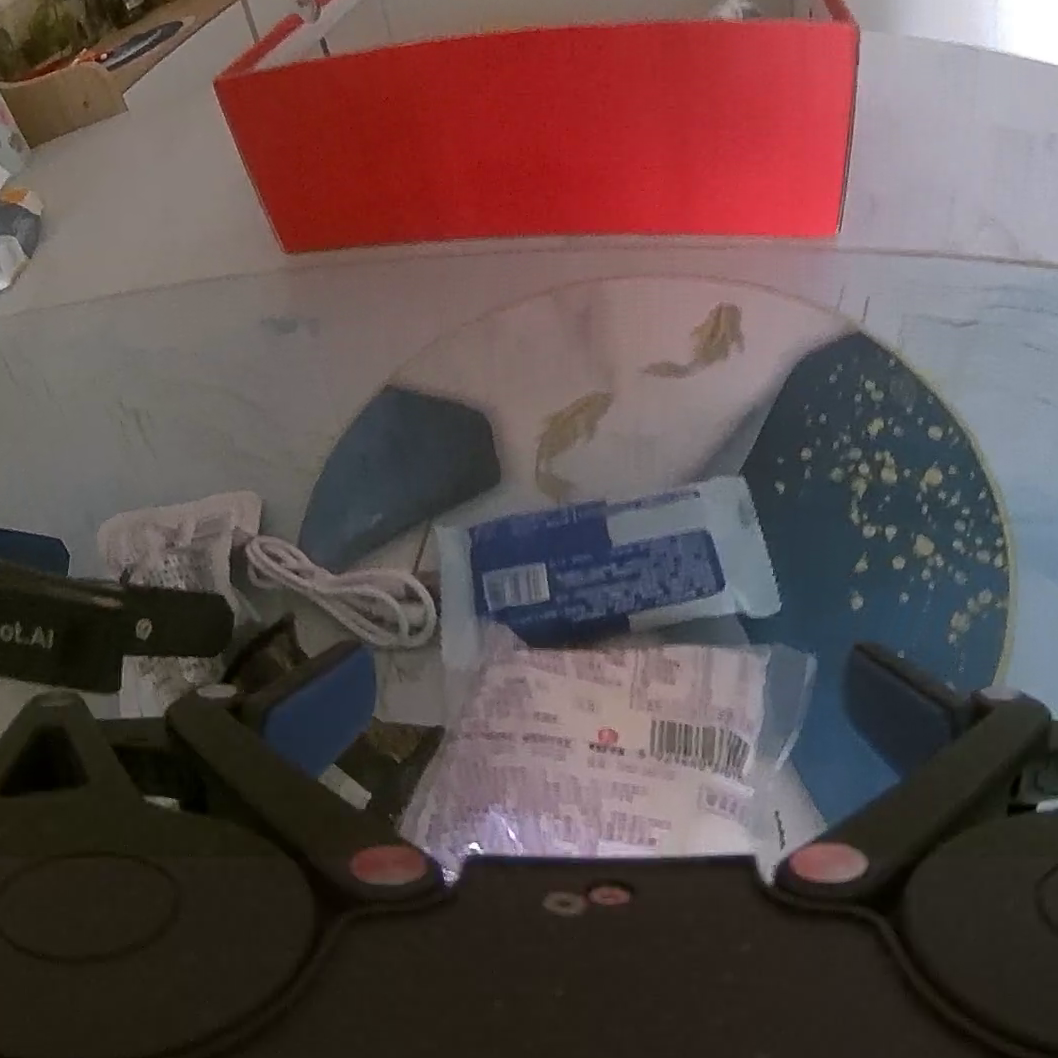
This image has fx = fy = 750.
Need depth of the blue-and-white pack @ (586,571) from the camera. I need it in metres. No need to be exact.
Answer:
0.22 metres, roughly.
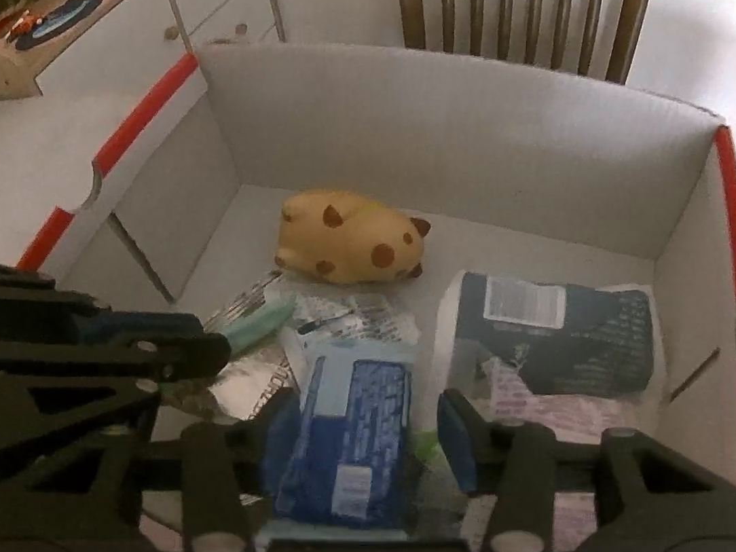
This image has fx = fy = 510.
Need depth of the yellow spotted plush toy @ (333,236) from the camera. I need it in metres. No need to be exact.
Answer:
0.25 metres, roughly.
